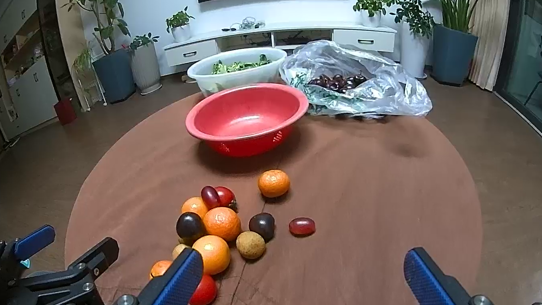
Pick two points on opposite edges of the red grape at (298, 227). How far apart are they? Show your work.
Physical size ≈ 2.8 cm
Opposite edges: (288, 227), (316, 227)
Size in the image = 316 - 288 = 28 px
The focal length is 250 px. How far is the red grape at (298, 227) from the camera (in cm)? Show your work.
Distance from the camera = focal length · physical size / size in the image = 250 · 2.8 / 28 = 25.0 cm
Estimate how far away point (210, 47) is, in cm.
176.0
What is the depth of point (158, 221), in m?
0.268
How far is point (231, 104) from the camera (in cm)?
42.5
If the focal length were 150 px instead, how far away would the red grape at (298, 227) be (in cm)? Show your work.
Distance from the camera = focal length · physical size / size in the image = 150 · 2.8 / 28 = 15.0 cm
